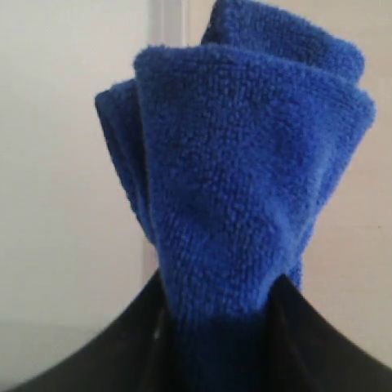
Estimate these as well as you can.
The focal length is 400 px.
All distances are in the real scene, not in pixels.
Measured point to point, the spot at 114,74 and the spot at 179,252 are 5.2 inches apart.
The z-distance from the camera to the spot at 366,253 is 6.9 inches.
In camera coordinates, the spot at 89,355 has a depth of 2.9 inches.
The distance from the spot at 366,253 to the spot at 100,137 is 5.3 inches.
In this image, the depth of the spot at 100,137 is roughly 7.7 inches.
